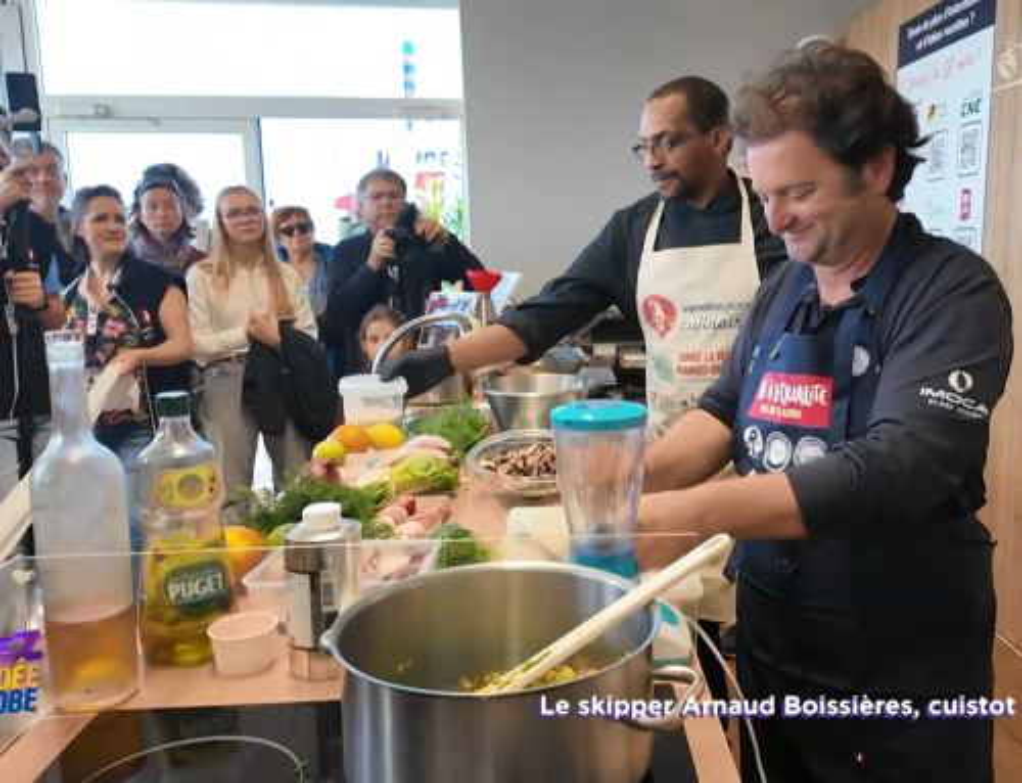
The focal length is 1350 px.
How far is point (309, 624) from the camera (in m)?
1.330
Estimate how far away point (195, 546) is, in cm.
136.6
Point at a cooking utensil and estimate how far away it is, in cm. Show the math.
Location: (610, 616)
Edge pixels: (479, 692), (730, 538)
Apparent size = sqrt((730 - 479)^2 + (692 - 538)^2) = 294 px
Actual size ≈ 25.0 cm
Depth = focal length * actual size / apparent size = 1350 * 25.0 / 294 = 114.8 cm
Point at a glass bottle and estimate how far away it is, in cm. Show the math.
Location: (82, 544)
Edge pixels: (62, 332), (99, 708)
Apparent size = sqrt((99 - 62)^2 + (708 - 332)^2) = 378 px
Actual size ≈ 35.9 cm
Depth = focal length * actual size / apparent size = 1350 * 35.9 / 378 = 128.2 cm
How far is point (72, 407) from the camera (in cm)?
127.0
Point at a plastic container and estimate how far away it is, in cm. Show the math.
Location: (180, 540)
Edge pixels: (178, 391), (184, 665)
Apparent size = sqrt((184 - 178)^2 + (665 - 391)^2) = 274 px
Actual size ≈ 27.6 cm
Depth = focal length * actual size / apparent size = 1350 * 27.6 / 274 = 136.0 cm
